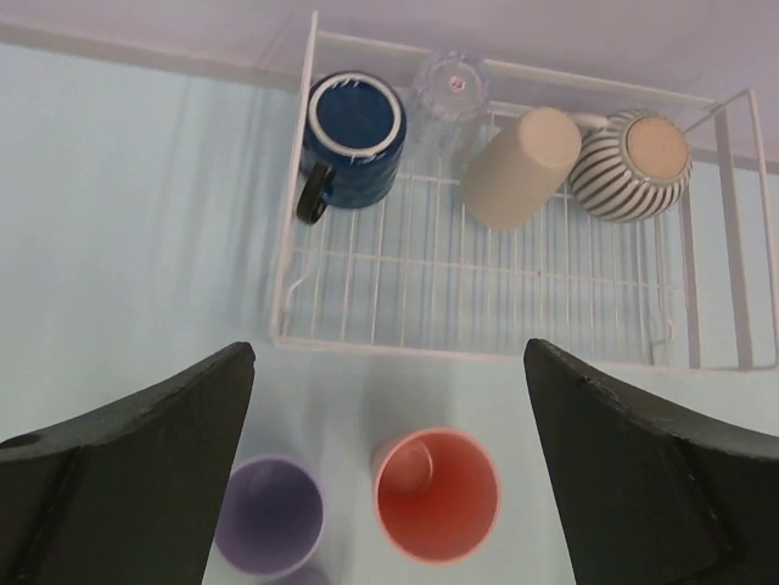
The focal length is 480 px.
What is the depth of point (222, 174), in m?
0.467
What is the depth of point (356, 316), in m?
0.459
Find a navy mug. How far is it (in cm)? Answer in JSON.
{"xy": [354, 124], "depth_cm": 36.2}
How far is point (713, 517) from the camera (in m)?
0.062
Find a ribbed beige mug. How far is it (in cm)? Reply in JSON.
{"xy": [633, 162], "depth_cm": 40.6}
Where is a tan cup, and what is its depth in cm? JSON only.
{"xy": [521, 151], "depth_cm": 35.9}
